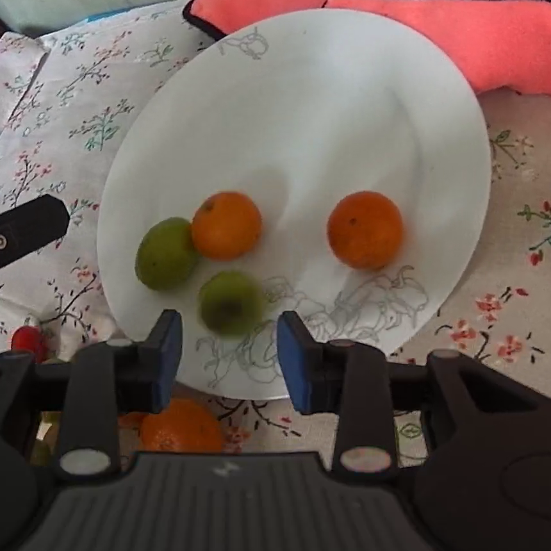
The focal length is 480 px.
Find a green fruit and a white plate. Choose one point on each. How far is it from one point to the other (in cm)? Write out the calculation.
Green fruit: pixel (232, 303), depth ≈ 18.8 cm
White plate: pixel (360, 87), depth ≈ 22.3 cm
Offset across the image ≈ 11.6 cm
Depth offset = 22.3 - 18.8 = 3.5 cm
Total distance = √(offset across the image² + depth offset²) = √(11.6² + 3.5²) = 12.1 cm
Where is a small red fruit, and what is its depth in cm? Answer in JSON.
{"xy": [28, 338], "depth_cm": 24.9}
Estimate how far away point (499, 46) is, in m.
0.173
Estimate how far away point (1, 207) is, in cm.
34.8
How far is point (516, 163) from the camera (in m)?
0.183
